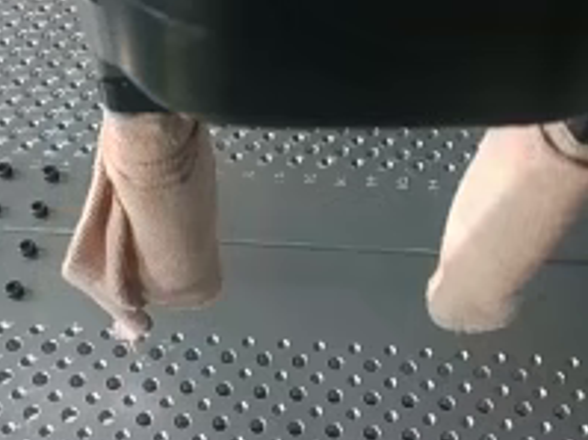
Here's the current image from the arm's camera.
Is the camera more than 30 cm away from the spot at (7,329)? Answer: Yes
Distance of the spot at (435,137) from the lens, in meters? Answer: Around 0.602 m.
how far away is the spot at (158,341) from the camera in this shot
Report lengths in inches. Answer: About 19.9 in.
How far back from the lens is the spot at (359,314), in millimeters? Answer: About 518 mm.
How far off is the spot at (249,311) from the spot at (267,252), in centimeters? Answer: Estimated: 4.4 cm.
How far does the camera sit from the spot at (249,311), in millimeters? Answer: I'd say 518 mm.
